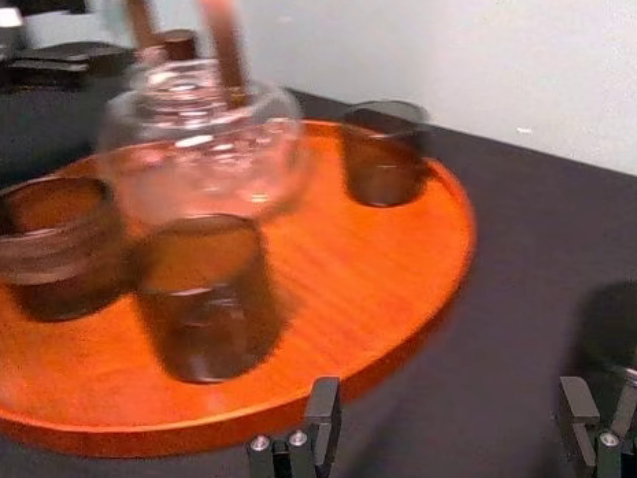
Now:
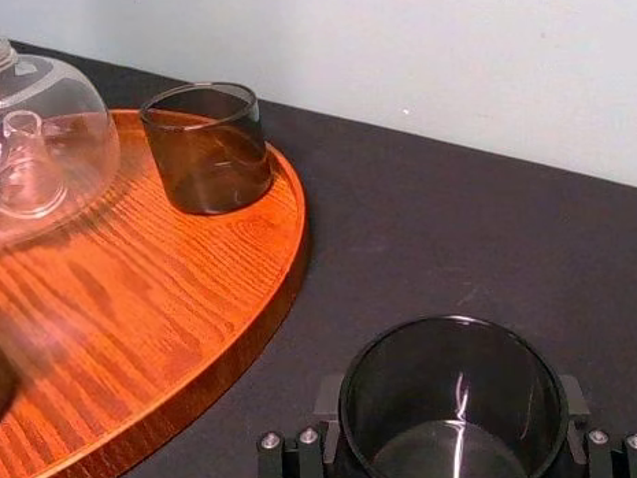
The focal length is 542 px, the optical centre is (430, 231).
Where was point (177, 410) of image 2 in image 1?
[411, 343]
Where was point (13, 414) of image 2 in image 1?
[283, 341]
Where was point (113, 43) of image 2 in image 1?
[257, 63]
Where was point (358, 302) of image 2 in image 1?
[520, 278]
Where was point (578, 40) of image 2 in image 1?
out of view
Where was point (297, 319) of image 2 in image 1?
[476, 288]
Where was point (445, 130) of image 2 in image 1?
[561, 147]
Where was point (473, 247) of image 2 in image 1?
[604, 241]
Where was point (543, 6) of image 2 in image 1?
out of view
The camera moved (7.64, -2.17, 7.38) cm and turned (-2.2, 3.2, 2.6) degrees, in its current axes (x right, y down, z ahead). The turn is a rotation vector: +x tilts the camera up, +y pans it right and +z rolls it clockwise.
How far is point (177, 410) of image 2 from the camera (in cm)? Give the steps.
Match in image 1: (411, 343)
Lens distortion: small
Corrected for the turn = (411, 343) rotated by (2.2, -3.2, -2.6) degrees = (385, 323)
Shift in x = 385 − 177 = 208 px
Pixels from centre = 385 − 430 = -45 px
Depth = (focal length × move right − pixels from centre × move ahead) ÷ shift = (542 × 7.64 − (-45) × 7.38) ÷ 208 = (4140.88 − (-332.1)) ÷ 208 = 4472.98 ÷ 208 = 21.5 cm
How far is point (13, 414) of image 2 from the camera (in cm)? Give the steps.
Match in image 1: (283, 341)
Lens distortion: small
Corrected for the turn = (283, 341) rotated by (2.2, -3.2, -2.6) degrees = (256, 328)
Shift in x = 256 − 13 = 243 px
Pixels from centre = 256 − 430 = -174 px
Depth = (focal length × move right − pixels from centre × move ahead) ÷ shift = (542 × 7.64 − (-174) × 7.38) ÷ 243 = (4140.88 − (-1284.12)) ÷ 243 = 5425 ÷ 243 = 22.3 cm
